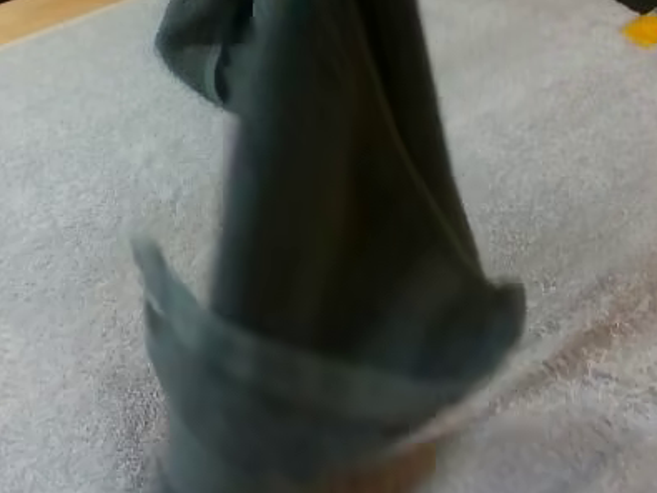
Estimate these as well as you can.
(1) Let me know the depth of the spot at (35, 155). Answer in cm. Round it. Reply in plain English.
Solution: The spot at (35, 155) appears at a camera distance of 51 cm.
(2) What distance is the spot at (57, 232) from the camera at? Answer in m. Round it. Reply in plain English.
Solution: The spot at (57, 232) has a depth from the camera of 0.48 m.
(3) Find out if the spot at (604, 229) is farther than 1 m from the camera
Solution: no
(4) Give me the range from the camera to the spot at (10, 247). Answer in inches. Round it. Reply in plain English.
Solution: Measured from the camera, the spot at (10, 247) is 18 in away.
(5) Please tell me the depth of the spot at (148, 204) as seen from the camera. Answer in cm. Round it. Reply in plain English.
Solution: From the lens, the spot at (148, 204) is about 50 cm away.
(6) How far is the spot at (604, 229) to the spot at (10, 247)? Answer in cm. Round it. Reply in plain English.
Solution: The distance from the spot at (604, 229) to the spot at (10, 247) is 34 cm.
